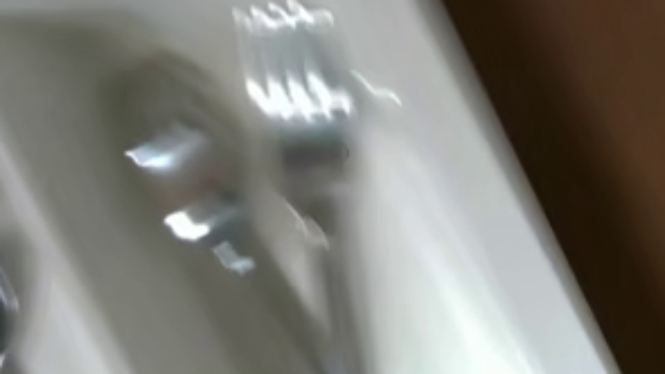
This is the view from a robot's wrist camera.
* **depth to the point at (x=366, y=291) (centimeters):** 25
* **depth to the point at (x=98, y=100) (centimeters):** 26
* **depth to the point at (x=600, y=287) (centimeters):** 25
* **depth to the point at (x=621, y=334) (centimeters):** 25
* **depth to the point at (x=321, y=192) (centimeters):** 25
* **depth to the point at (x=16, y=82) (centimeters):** 25
